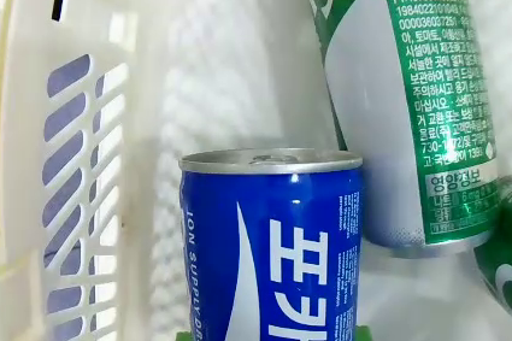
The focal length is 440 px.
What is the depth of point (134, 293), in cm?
18.1
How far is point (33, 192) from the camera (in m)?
0.095
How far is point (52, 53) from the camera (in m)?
0.091
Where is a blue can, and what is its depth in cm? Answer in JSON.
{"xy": [272, 324], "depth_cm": 10.8}
